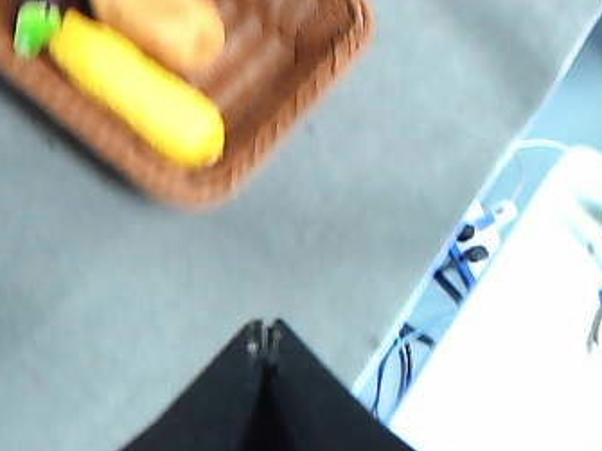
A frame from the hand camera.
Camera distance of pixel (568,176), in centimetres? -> Approximately 62.9 centimetres.
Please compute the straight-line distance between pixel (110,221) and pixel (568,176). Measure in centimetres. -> Approximately 34.4 centimetres.
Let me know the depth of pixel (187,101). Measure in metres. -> Approximately 0.521 metres.
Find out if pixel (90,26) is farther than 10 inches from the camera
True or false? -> True.
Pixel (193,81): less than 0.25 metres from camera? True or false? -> False.
